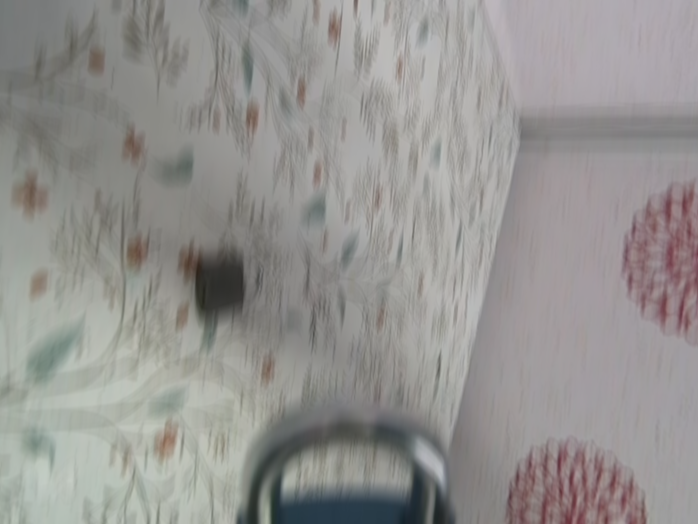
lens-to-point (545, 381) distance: 75.1 cm
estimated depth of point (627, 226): 77.1 cm
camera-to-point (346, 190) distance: 42.6 cm
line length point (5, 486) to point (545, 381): 68.3 cm
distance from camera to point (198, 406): 31.5 cm
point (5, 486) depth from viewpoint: 22.5 cm
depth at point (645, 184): 77.9 cm
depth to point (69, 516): 25.2 cm
